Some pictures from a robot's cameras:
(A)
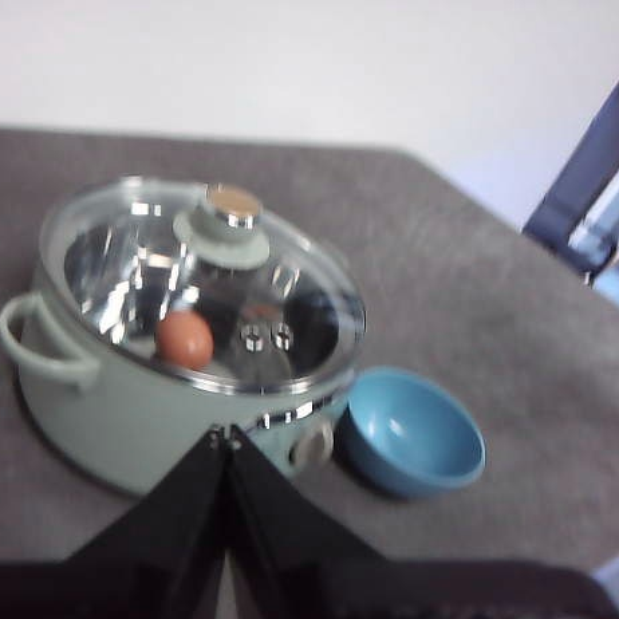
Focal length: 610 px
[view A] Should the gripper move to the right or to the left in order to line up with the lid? left
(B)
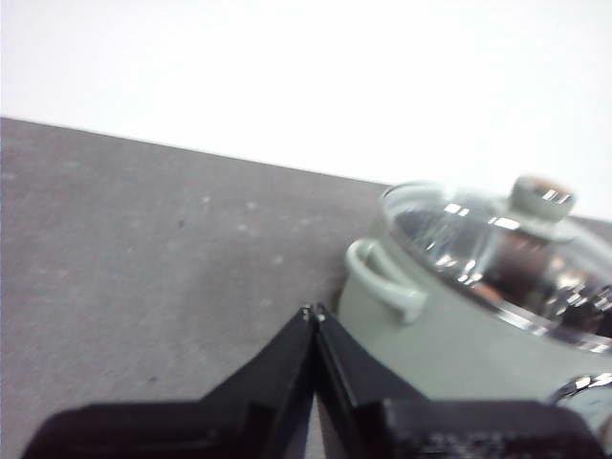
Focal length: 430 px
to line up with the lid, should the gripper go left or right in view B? right
